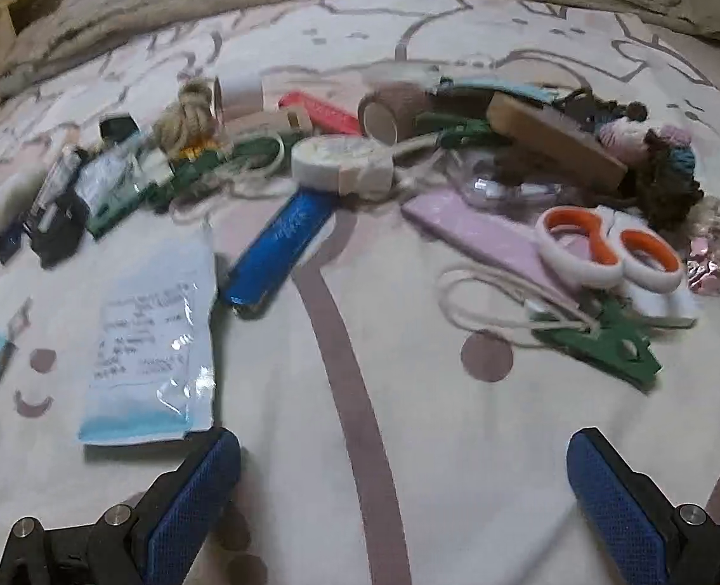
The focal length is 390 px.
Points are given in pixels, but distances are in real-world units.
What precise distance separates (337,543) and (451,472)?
4.0cm

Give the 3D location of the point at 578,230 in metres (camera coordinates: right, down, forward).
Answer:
(0.093, -0.028, 0.148)

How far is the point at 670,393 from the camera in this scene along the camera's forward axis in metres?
0.108

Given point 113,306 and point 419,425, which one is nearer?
point 419,425

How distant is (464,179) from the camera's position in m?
0.177

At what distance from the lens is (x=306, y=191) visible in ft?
0.639

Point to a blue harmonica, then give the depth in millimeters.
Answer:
(279, 250), 169 millimeters

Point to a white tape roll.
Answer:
[339,162]

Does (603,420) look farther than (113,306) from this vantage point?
No

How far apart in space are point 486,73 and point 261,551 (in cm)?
35.6

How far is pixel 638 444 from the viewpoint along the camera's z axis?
0.100m

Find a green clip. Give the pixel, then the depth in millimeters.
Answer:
(605,342), 116 millimeters

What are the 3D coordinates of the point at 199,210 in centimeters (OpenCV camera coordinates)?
(-8.9, -4.6, 20.2)

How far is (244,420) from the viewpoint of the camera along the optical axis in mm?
124

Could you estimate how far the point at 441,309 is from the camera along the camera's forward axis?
0.481 feet

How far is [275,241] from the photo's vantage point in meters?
0.172

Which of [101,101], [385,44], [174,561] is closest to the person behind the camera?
[174,561]

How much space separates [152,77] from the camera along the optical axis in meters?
0.382

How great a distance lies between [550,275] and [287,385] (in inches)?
4.12

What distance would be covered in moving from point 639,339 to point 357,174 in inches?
5.56
